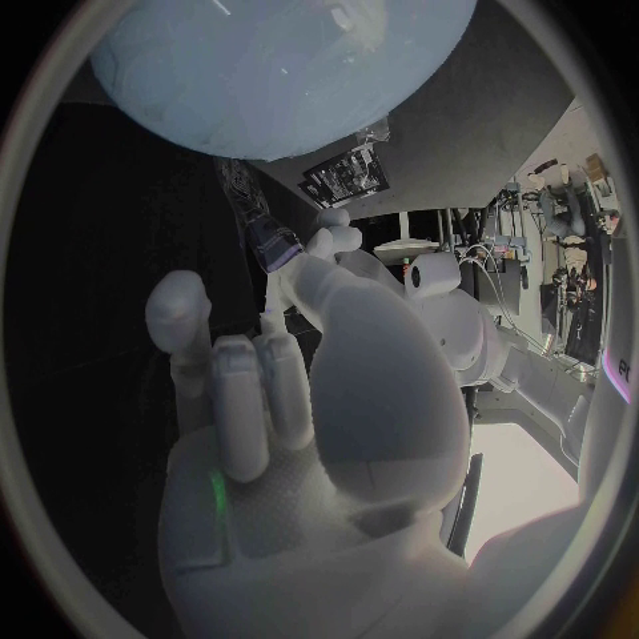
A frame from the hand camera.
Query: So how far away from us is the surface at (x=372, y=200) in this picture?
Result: 0.509 m
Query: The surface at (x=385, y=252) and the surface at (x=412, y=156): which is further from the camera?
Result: The surface at (x=385, y=252)
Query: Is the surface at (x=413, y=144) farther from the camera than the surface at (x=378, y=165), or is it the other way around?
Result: The surface at (x=378, y=165)
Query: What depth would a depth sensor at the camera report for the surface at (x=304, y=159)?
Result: 0.326 m
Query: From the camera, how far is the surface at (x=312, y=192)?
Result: 0.442 m
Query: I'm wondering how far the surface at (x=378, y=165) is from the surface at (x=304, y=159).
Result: 0.166 m
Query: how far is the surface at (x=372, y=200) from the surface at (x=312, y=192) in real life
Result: 0.205 m
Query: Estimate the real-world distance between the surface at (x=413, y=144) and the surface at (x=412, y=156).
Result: 0.038 m
